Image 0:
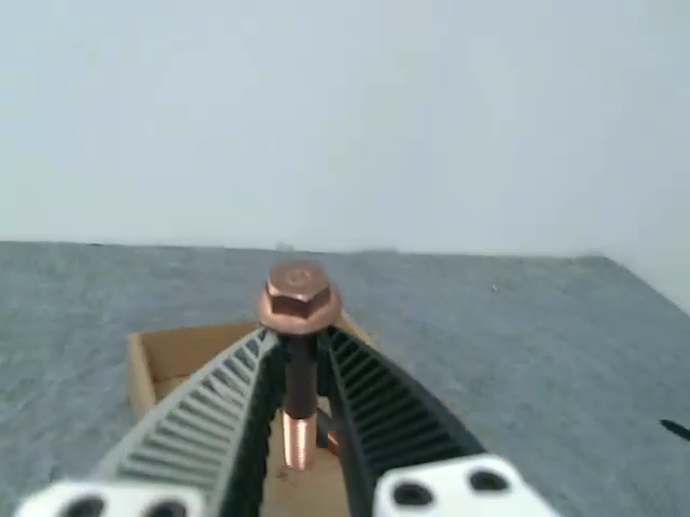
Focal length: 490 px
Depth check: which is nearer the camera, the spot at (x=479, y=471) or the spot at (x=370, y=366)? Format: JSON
{"answer": "spot at (x=479, y=471)"}
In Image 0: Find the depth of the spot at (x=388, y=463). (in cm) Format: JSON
{"answer_cm": 7.8}
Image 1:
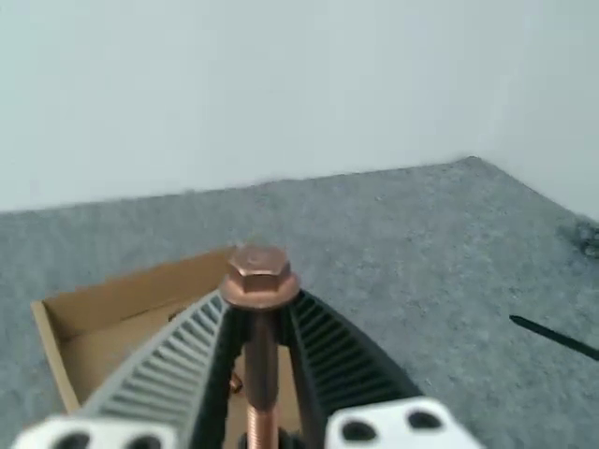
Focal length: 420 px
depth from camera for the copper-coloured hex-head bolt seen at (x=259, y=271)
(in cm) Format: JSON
{"answer_cm": 10.6}
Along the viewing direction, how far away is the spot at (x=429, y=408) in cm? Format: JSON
{"answer_cm": 7.5}
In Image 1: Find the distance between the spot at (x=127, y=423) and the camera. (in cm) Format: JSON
{"answer_cm": 7.0}
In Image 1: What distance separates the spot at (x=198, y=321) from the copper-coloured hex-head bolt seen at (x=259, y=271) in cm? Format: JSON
{"answer_cm": 1.9}
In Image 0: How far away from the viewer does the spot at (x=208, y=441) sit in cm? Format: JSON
{"answer_cm": 8.1}
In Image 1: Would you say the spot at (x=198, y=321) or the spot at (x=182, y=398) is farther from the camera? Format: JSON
{"answer": "spot at (x=198, y=321)"}
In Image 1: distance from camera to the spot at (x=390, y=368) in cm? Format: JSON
{"answer_cm": 8.8}
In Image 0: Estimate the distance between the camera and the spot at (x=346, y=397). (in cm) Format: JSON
{"answer_cm": 9.3}
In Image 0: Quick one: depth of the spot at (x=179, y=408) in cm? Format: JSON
{"answer_cm": 8.7}
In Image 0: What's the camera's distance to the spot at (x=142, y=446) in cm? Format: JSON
{"answer_cm": 7.9}
